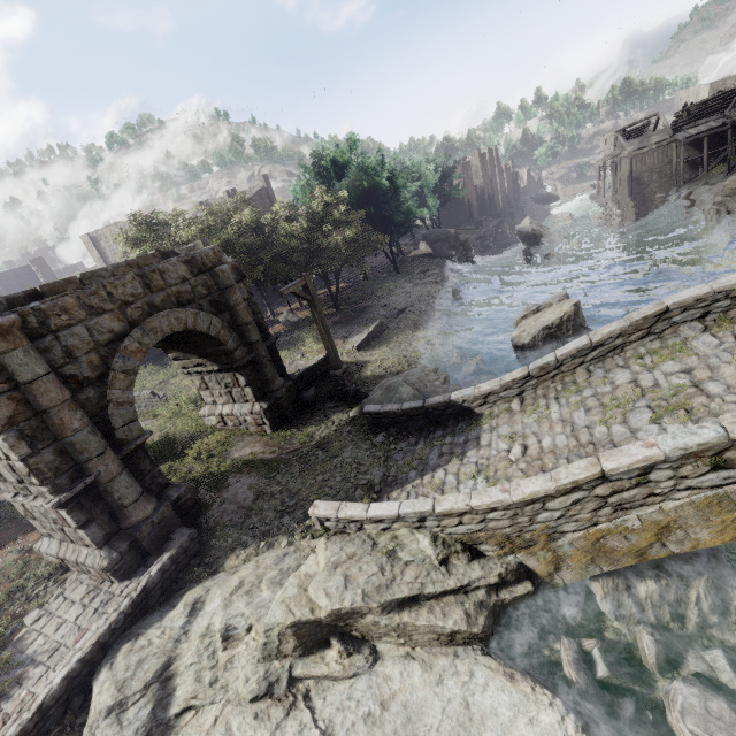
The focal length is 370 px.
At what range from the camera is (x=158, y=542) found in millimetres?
8547

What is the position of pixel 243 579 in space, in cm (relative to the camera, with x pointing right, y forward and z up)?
(-252, 745, -427)

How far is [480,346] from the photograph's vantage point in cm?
1883

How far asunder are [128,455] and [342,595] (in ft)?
19.4

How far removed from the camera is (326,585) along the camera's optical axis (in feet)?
20.9

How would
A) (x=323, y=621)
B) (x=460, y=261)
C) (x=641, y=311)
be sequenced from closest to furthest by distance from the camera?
(x=323, y=621) → (x=641, y=311) → (x=460, y=261)

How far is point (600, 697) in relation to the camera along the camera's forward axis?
562cm

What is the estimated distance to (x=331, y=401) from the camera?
13984 mm

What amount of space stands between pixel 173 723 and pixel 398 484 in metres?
5.67

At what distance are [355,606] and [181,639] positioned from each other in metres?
3.56

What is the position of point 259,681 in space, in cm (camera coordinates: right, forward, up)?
(-178, 601, -512)

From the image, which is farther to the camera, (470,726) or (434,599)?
(434,599)

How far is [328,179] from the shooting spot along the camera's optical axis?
109ft

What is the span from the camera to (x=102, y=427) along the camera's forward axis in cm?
813

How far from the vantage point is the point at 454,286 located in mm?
29734

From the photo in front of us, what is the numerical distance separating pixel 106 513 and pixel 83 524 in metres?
0.45

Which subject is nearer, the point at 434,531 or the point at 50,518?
the point at 434,531

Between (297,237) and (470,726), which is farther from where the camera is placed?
(297,237)

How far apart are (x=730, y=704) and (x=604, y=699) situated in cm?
167

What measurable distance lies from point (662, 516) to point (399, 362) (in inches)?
481

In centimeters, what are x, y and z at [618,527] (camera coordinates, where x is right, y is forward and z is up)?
(380, 559, -242)

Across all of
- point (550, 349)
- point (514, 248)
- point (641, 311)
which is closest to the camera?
point (641, 311)

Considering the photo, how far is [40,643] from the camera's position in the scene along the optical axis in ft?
23.5
